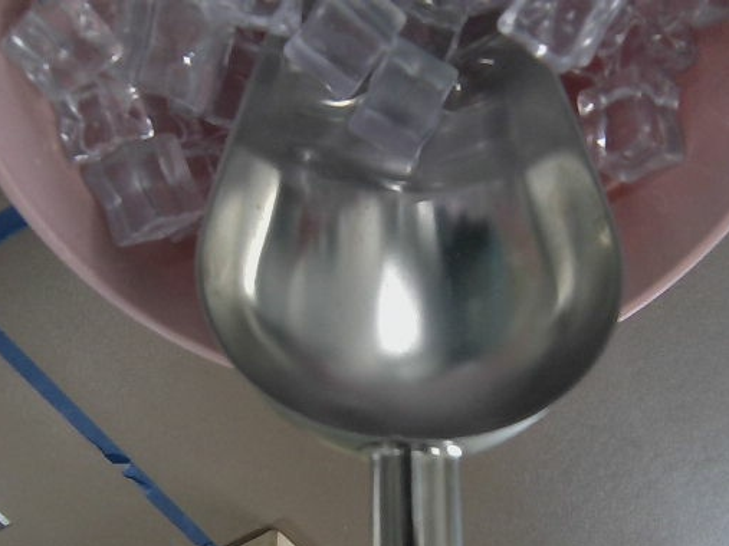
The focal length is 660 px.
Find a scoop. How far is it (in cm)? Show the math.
Pixel: (409, 305)
Opposite edges: (234, 365), (592, 361)
Apparent span = √((592 − 234)² + (365 − 361)²) = 358 px
Actual span ≈ 7.4 cm
Depth = focal length × actual span ÷ apparent span = 660 × 7.4 ÷ 358 = 13.6 cm
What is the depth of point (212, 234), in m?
0.146
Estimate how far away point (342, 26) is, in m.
0.152
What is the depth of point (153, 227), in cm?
19.1
